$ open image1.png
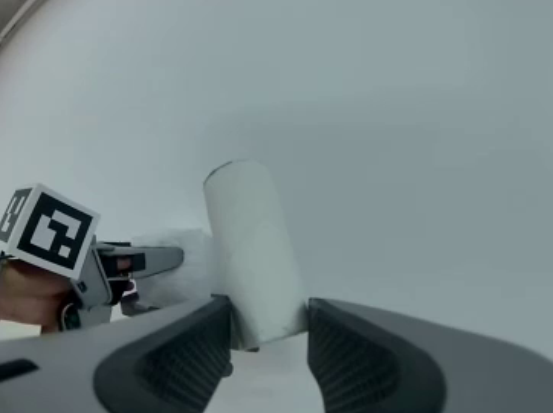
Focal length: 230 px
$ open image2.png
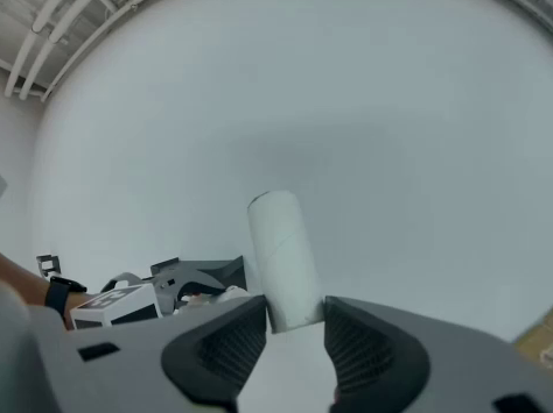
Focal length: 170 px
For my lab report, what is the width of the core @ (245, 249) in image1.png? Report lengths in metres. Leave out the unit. 0.042
